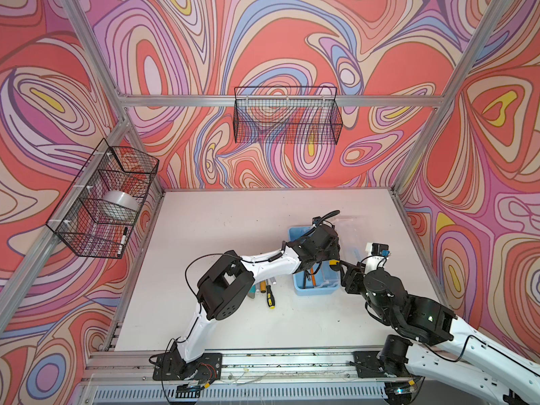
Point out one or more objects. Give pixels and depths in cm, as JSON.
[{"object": "grey tape roll", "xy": [120, 207], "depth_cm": 71.2}]
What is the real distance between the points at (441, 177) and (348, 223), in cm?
38.1
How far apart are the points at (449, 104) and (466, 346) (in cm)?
86.8
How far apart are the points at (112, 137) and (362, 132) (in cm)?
97.8
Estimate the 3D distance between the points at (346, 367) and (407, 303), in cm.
37.1
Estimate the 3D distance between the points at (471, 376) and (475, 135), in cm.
70.1
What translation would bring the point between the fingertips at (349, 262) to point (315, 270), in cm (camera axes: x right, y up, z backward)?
-8.6, -4.1, -7.3
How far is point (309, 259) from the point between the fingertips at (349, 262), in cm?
12.9
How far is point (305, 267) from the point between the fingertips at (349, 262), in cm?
14.0
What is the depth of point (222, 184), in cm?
125.4
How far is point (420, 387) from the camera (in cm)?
71.2
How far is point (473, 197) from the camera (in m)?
0.806
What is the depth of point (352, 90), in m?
0.925
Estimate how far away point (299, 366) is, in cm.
76.2
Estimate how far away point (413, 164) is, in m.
1.142
